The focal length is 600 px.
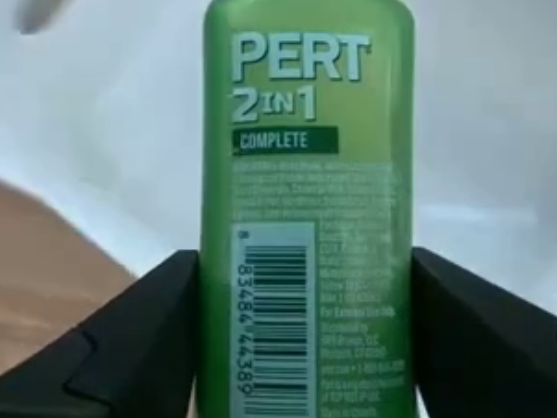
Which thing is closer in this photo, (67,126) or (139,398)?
(139,398)

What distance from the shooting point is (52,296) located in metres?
0.24

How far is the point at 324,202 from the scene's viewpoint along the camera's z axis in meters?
0.09

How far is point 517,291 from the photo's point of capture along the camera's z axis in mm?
221

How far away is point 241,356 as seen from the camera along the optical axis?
89mm

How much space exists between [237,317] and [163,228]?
153mm

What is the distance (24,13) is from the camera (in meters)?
0.19

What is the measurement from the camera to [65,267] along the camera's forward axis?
0.24m

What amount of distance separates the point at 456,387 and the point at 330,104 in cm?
4.4

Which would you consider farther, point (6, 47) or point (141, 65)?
point (141, 65)

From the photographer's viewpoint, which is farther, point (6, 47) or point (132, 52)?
point (132, 52)

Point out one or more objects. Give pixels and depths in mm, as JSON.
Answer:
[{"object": "small bright green plastic bottle", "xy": [309, 174], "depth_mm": 90}]

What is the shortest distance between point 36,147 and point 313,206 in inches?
6.20

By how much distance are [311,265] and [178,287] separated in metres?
0.02

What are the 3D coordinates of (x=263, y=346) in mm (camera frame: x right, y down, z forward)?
(-2, 20, 89)

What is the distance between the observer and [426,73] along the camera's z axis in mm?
231

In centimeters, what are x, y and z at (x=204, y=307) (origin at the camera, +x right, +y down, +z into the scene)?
(-1.2, 1.5, 9.4)

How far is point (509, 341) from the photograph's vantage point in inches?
2.84
